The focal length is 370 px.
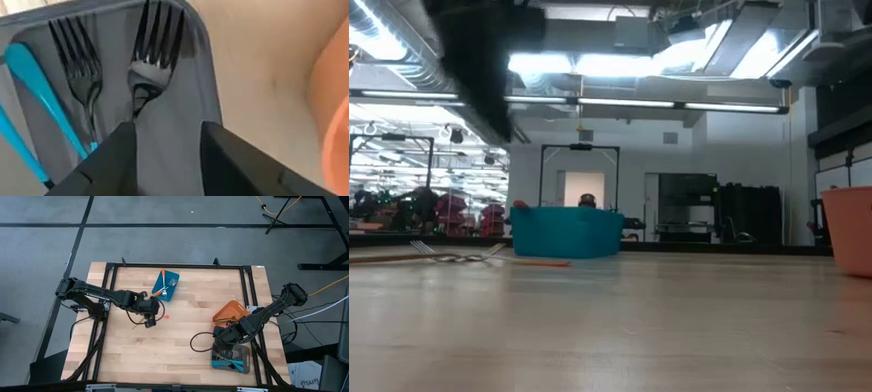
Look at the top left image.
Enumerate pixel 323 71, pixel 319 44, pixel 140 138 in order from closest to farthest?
pixel 323 71 < pixel 319 44 < pixel 140 138

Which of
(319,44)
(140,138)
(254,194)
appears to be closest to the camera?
(254,194)

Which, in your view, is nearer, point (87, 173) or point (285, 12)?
point (87, 173)

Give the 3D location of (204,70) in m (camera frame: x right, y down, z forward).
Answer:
(0.017, -0.017, 0.225)

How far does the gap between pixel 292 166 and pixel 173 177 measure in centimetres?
7.5

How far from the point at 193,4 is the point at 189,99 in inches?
2.27

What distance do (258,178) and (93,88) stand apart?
0.569 feet

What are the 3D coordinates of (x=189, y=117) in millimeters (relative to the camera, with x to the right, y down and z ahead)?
(9, 12, 235)

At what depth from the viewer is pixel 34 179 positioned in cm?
26.1

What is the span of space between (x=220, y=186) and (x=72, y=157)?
180 millimetres

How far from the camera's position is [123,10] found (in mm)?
216

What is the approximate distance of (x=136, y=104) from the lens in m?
0.23

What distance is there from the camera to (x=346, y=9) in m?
0.21

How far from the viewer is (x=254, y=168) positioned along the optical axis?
0.260 ft

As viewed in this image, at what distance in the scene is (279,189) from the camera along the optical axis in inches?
2.79

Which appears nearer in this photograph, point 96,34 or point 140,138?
point 96,34

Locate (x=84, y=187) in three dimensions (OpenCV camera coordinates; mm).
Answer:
(-17, 16, 67)

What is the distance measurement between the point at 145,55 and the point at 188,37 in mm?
27

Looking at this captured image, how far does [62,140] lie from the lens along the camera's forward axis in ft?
0.81

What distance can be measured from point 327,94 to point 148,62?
0.10m

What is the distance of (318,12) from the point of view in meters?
0.21

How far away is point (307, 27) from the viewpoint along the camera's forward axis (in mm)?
212

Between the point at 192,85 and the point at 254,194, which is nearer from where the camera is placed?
the point at 254,194
